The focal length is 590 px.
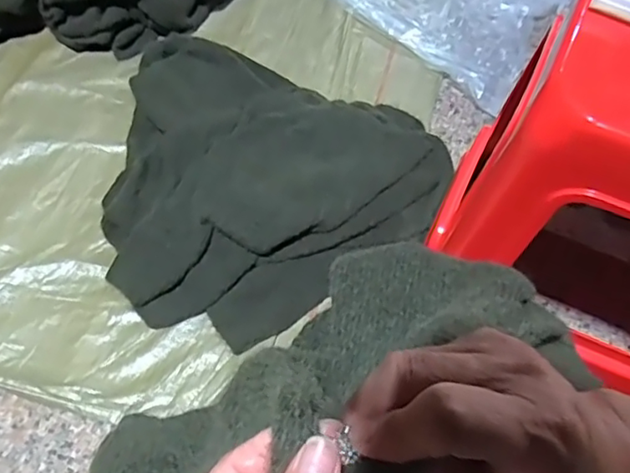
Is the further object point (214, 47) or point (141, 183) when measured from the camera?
point (214, 47)

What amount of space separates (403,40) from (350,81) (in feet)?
0.56

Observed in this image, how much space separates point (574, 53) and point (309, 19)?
80.6 centimetres

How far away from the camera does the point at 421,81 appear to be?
3.998 ft

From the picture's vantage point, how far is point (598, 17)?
58.7cm

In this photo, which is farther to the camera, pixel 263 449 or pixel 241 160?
pixel 241 160

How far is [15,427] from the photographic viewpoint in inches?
34.49

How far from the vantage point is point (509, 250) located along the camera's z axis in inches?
26.12

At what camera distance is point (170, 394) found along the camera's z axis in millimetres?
900

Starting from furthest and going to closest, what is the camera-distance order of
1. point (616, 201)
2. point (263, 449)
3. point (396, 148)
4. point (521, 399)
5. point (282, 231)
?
point (396, 148)
point (282, 231)
point (616, 201)
point (263, 449)
point (521, 399)

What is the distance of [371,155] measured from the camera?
3.320 feet

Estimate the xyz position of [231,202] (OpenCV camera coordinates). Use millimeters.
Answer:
(-133, -54, 942)

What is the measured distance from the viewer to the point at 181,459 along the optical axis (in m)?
0.45

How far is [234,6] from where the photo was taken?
1.31 meters

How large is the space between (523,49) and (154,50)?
76.7 cm

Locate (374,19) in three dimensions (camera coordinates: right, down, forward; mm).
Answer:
(130, -471, 1280)

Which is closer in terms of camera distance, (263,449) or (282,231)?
(263,449)

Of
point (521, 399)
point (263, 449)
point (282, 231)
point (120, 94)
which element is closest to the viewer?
point (521, 399)

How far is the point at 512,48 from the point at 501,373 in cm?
118.1

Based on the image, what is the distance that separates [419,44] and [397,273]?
2.872 ft

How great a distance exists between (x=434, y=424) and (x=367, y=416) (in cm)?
3.4

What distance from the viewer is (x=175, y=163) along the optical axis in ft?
3.37

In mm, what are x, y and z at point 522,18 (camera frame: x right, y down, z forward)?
(457, -479, 1298)
